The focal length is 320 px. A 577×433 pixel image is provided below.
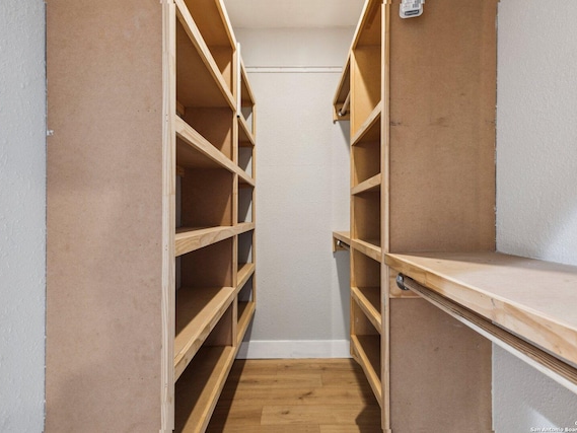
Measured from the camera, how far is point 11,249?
70 centimetres

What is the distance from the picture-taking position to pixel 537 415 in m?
0.83

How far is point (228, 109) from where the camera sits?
164cm

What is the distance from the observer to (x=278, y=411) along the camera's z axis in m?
1.58

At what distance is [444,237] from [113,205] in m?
0.97

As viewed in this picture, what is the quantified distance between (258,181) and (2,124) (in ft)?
5.31

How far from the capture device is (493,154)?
3.32 ft

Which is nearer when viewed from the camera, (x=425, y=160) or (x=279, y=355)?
(x=425, y=160)

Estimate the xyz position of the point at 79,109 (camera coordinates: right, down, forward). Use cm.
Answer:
(-50, -26, 78)

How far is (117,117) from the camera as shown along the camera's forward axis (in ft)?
2.53

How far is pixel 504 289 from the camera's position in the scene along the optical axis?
0.52m

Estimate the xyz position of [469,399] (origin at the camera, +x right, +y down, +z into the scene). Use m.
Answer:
(0.58, 0.58, 1.01)

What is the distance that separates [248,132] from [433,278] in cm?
155

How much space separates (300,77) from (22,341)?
2.09 m

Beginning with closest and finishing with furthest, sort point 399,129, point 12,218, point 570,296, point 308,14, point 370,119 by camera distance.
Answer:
point 570,296 → point 12,218 → point 399,129 → point 370,119 → point 308,14

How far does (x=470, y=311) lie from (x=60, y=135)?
3.42 ft

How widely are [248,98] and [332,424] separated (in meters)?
1.97

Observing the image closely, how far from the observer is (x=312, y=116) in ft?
7.36

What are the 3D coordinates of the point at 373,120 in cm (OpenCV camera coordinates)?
(32, -36, 119)

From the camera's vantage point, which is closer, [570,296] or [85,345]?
[570,296]

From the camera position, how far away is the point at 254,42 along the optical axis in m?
2.23

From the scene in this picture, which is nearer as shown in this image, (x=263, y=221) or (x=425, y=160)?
(x=425, y=160)

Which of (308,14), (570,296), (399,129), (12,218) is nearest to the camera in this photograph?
(570,296)
